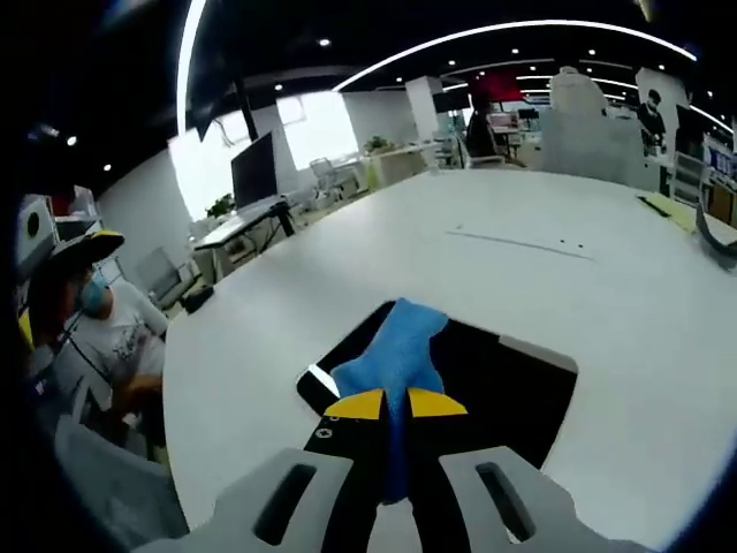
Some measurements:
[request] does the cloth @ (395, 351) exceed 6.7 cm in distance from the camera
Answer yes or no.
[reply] Yes.
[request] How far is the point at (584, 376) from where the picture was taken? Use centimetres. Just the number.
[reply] 14
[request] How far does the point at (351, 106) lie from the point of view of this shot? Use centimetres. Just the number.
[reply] 450
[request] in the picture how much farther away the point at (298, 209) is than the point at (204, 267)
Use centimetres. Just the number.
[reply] 227
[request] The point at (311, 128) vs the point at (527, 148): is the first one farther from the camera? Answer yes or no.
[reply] Yes.
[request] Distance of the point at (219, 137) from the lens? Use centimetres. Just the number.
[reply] 299
